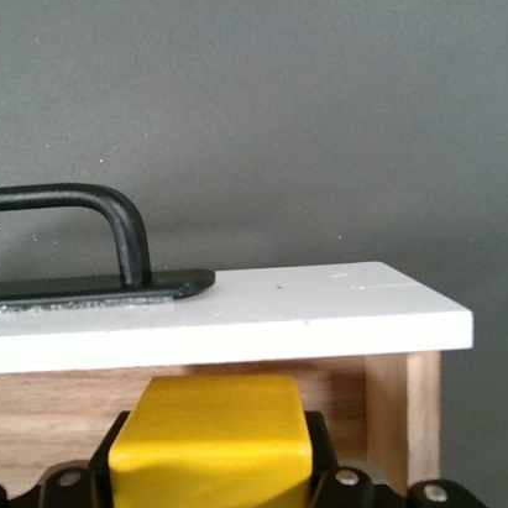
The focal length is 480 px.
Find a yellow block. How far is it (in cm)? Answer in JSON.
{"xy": [211, 454], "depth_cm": 11.2}
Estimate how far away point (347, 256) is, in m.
0.290
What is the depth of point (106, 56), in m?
0.266
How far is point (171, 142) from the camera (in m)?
0.275
